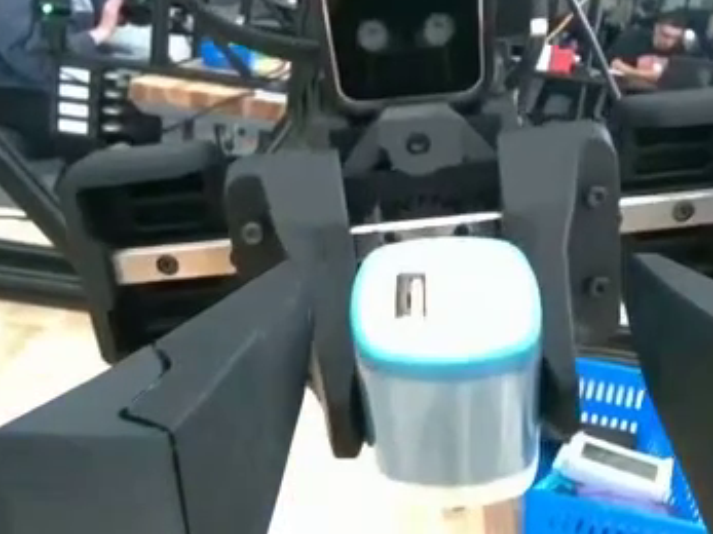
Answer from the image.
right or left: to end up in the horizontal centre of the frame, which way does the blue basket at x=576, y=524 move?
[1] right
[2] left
[2] left
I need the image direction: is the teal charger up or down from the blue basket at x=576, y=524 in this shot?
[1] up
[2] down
[1] up
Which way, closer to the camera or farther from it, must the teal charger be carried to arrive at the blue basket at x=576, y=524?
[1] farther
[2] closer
[1] farther
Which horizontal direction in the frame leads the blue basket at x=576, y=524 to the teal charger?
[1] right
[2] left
[2] left
